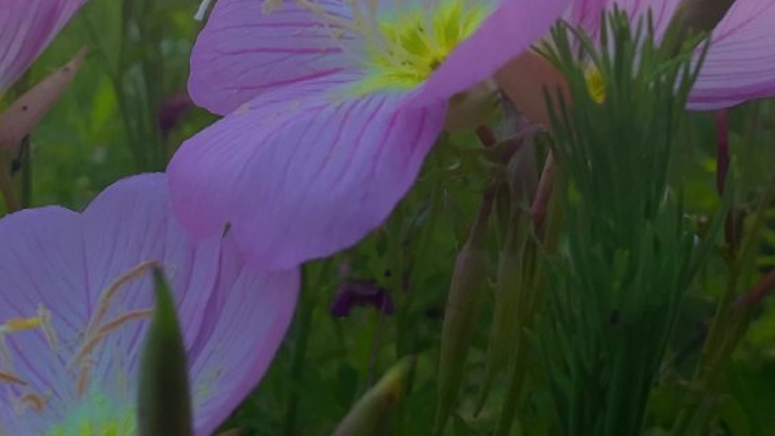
Using depth, how far is the seed pod at x=463, y=314 from the purple flower at x=384, y=15? Answer in cm. Reply in plain English.
Answer: They're about 4 cm apart.
Using depth, how far is pixel x=198, y=198 from pixel x=358, y=176? Answer in cm. Reply in plain English.
Answer: They're about 2 cm apart.
Using depth, how far is pixel x=410, y=2 from the flower petal at x=302, y=172? Answer in cm. Reply in plain English.
Answer: They're about 4 cm apart.
What's the distance to the seed pod at x=463, y=314 from the camera position? Answer in cm. Reply in plain English.
Answer: Roughly 25 cm.
